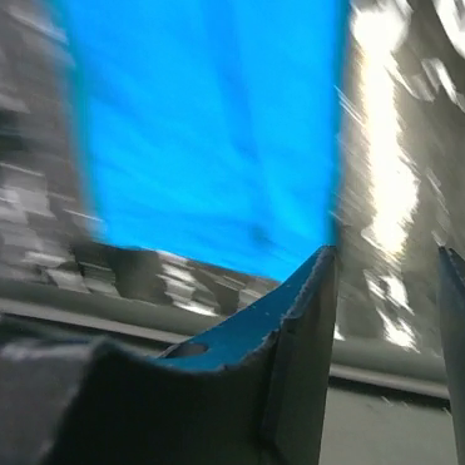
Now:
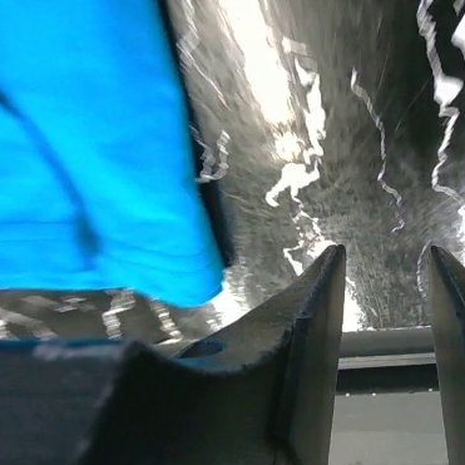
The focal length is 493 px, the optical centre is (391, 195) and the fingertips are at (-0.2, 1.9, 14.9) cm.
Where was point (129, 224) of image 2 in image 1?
[285, 231]
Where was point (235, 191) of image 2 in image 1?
[349, 221]
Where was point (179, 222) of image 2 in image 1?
[313, 234]
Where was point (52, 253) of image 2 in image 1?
[237, 242]
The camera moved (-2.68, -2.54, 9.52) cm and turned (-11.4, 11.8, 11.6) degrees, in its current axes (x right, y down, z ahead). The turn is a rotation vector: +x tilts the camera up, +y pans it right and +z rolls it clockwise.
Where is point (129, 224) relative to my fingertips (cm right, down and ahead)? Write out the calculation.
In image 1: (285, 231)
Lens distortion: small
With the camera's turn undone = (285, 231) rotated by (11.4, -11.8, -11.6) degrees = (173, 165)
Shift in y = 165 - 224 = -59 px
Pixels from centre = 165 - 195 = -30 px
Depth = (focal length · move down - pixels from centre · move ahead) / shift = (493 · (-2.54) - (-30) · 9.52) / (-59) = (-1252.22 - (-285.6)) / (-59) = -966.62 / (-59) = 16.4 cm
Right of the camera = (x - centre x) · depth / focal length = (129 - 391) · 16.4 / 493 = -8.7 cm
Down from the camera = (y - centre y) · depth / focal length = (224 - 195) · 16.4 / 493 = 1.0 cm
Offset = (right, down, depth) - fingertips = (-8.7, 1.0, 16.4) - (-0.2, 1.9, 14.9) = (-8.5, -0.9, 1.5) cm
Would the fingertips close on that exact spot? no
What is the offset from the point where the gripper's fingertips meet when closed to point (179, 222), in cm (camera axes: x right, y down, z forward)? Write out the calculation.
In image 1: (313, 234)
Lens distortion: small
With the camera's turn undone = (313, 234) rotated by (11.4, -11.8, -11.6) degrees = (204, 162)
Shift in y = 162 - 222 = -60 px
Pixels from centre = 162 - 195 = -33 px
Depth = (focal length · move down - pixels from centre · move ahead) / shift = (493 · (-2.54) - (-33) · 9.52) / (-60) = (-1252.22 - (-314.16)) / (-60) = -938.06 / (-60) = 15.6 cm
Right of the camera = (x - centre x) · depth / focal length = (179 - 391) · 15.6 / 493 = -6.7 cm
Down from the camera = (y - centre y) · depth / focal length = (222 - 195) · 15.6 / 493 = 0.9 cm
Offset = (right, down, depth) - fingertips = (-6.7, 0.9, 15.6) - (-0.2, 1.9, 14.9) = (-6.5, -1.0, 0.7) cm
Would the fingertips close on that exact spot? no
